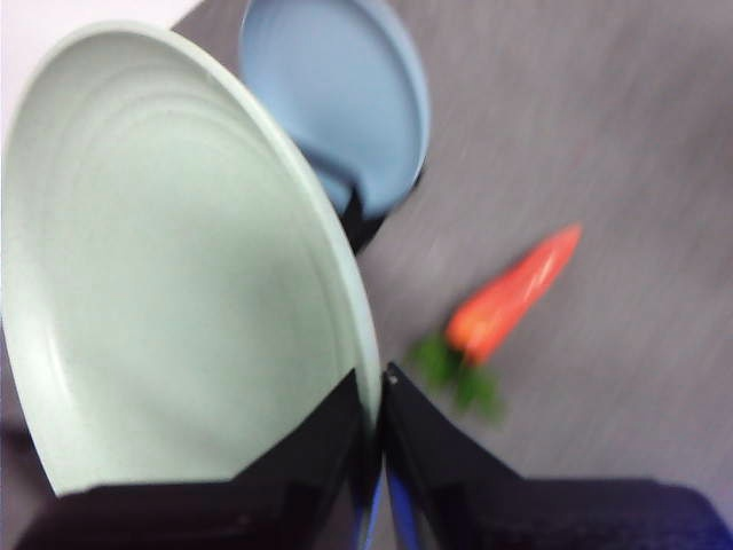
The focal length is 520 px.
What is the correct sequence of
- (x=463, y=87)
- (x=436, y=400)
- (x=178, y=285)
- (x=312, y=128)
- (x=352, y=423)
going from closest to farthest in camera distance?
(x=352, y=423) < (x=178, y=285) < (x=436, y=400) < (x=312, y=128) < (x=463, y=87)

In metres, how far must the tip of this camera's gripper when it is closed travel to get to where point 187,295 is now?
0.08

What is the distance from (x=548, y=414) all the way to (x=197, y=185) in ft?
1.05

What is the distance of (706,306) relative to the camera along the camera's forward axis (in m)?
0.39

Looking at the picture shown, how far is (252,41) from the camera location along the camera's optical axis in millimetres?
457

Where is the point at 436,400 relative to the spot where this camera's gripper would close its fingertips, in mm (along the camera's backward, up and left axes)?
(-278, -72, -49)

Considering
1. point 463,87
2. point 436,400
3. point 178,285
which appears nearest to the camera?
point 178,285

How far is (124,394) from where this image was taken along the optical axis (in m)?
0.21

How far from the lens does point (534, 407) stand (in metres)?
0.39

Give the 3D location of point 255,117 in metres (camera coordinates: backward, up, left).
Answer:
(-0.114, 0.035, 0.026)

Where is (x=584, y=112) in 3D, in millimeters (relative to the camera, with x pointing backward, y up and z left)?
(-489, 153, -196)

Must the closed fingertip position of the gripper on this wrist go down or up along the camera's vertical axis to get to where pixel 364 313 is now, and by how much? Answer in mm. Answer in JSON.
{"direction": "up", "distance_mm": 19}

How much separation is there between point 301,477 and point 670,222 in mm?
435

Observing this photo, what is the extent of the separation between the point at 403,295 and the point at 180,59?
13.16 inches

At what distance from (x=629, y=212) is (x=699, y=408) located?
0.16 metres

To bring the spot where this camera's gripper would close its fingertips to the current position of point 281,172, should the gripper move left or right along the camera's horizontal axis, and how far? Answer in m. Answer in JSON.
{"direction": "left", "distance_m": 0.024}

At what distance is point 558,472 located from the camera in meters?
0.37

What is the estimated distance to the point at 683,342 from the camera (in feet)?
1.27

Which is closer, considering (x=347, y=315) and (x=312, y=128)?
(x=347, y=315)

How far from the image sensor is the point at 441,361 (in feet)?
1.28

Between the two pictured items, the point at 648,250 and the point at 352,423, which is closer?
the point at 352,423

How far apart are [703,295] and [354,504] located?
388 mm

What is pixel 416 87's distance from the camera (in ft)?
1.26

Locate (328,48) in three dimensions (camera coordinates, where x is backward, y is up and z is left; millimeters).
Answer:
(-434, 189, 39)

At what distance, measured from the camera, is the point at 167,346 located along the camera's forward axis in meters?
0.19

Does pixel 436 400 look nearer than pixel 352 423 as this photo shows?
No

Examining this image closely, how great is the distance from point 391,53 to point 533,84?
0.19 m
